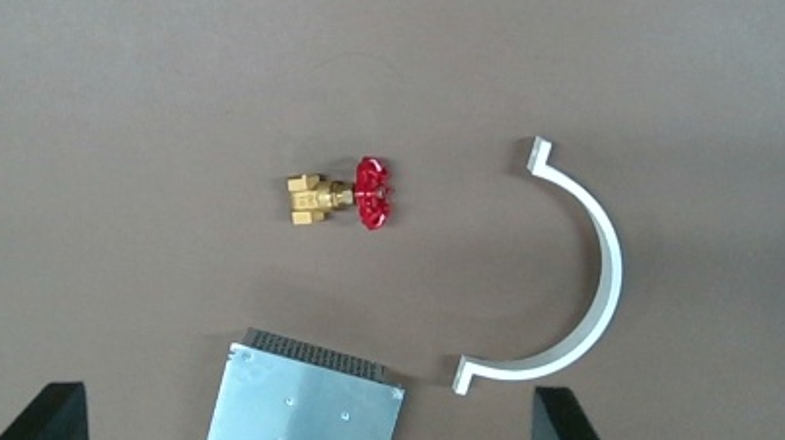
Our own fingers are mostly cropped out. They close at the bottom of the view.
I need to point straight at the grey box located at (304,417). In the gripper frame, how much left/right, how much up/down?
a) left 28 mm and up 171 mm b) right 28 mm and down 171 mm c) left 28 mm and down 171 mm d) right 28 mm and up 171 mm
c
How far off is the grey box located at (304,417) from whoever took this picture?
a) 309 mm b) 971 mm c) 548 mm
c
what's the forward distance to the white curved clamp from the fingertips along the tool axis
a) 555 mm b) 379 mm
b
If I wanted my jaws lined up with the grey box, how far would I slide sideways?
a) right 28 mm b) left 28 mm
b
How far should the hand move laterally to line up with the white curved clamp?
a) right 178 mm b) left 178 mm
a
